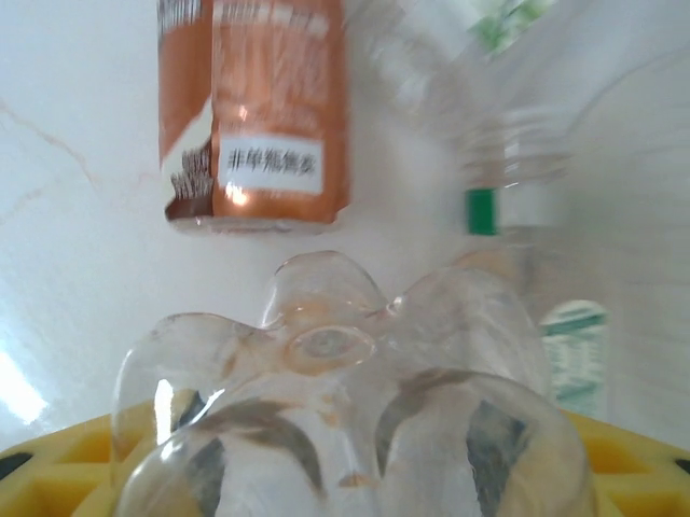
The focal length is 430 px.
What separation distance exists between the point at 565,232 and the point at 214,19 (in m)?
0.194

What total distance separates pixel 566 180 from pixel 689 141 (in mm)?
91

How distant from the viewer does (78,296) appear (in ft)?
0.500

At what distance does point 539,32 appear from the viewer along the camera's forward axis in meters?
0.200

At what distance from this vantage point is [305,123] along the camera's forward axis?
110 mm

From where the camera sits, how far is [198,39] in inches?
4.30

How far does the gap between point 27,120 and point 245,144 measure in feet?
0.298

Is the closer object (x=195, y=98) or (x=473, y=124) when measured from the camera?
(x=195, y=98)

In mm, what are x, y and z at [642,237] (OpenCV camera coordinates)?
(171, -12, 239)

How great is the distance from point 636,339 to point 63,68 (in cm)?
31.2

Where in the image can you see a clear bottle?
(345,409)

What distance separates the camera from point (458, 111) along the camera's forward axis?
192 mm

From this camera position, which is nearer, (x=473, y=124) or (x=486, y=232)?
(x=486, y=232)

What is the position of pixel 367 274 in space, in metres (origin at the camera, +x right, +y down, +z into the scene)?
(0.011, 0.007, 0.188)

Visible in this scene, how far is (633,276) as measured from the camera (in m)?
0.242

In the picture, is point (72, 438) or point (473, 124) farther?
point (473, 124)

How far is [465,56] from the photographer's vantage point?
0.189m

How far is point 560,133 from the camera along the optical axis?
21.1cm
